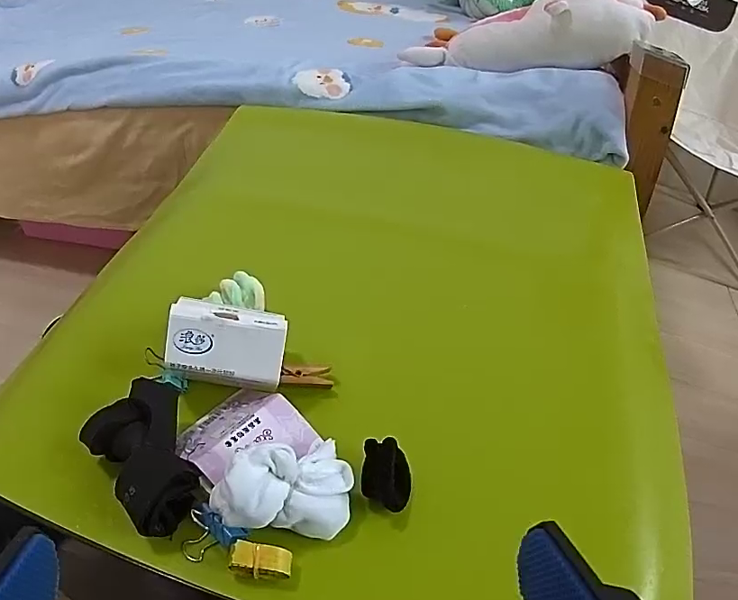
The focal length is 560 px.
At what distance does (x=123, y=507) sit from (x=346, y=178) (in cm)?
38.0

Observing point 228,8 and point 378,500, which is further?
point 228,8

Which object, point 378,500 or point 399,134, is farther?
point 399,134

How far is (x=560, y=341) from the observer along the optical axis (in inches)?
15.19

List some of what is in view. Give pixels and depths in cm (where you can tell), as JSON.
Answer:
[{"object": "yellow clip", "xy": [262, 559], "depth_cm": 22.8}, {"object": "folding chair", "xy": [726, 91]}, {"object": "green table", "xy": [420, 244], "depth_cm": 46.1}, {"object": "pink packet", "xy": [249, 433]}, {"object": "white carton box", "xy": [228, 343], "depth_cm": 29.1}, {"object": "balled white sock", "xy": [285, 492], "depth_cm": 23.6}]

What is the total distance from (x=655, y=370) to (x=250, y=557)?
0.322m

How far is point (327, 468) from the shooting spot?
0.256 metres

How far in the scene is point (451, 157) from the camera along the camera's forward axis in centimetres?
59.7

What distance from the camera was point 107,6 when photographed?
1340 mm

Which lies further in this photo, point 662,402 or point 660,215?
point 660,215

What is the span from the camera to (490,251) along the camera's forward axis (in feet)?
1.516

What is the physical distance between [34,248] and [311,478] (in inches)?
44.86

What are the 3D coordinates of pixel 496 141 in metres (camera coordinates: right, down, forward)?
(0.157, -0.192, 0.641)

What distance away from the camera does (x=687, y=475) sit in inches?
29.36

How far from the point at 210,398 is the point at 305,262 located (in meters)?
0.148

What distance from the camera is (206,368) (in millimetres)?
290

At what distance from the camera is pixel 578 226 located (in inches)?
20.15

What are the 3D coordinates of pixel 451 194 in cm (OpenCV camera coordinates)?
(8.2, -10.4, 53.4)
